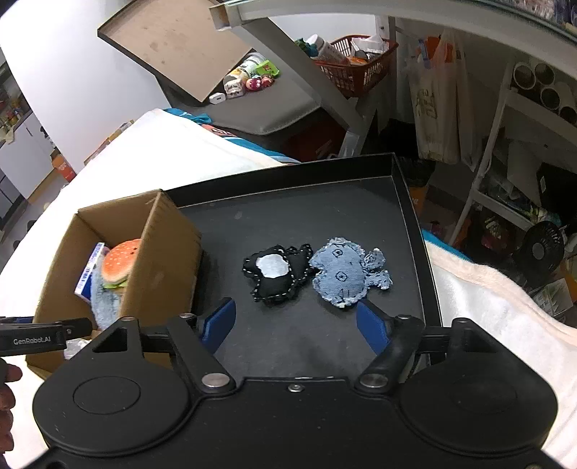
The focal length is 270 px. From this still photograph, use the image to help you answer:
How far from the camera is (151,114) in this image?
0.616 m

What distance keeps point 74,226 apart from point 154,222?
0.503ft

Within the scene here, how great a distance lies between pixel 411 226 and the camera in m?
0.243

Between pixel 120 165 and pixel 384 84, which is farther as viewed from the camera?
pixel 384 84

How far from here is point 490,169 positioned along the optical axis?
457 mm

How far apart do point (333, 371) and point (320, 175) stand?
0.688ft

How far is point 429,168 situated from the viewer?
571 mm

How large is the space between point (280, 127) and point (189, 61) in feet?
1.337

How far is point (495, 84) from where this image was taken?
380 millimetres

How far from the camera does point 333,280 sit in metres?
0.223

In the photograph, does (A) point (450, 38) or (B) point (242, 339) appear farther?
(A) point (450, 38)

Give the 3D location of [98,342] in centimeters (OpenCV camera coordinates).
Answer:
(-6.5, 3.5, 6.6)

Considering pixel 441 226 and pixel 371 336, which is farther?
pixel 441 226

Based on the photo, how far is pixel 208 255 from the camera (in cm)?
29.3

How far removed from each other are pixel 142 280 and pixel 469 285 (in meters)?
0.274

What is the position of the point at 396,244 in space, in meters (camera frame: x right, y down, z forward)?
(0.098, 0.007, 0.251)

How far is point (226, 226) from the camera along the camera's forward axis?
310 millimetres

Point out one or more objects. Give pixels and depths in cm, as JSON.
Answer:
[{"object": "black fabric toy", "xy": [275, 272], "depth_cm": 24.1}, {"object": "denim fabric toy", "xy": [348, 272], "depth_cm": 22.5}, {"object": "black tray", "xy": [406, 202], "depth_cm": 25.2}]
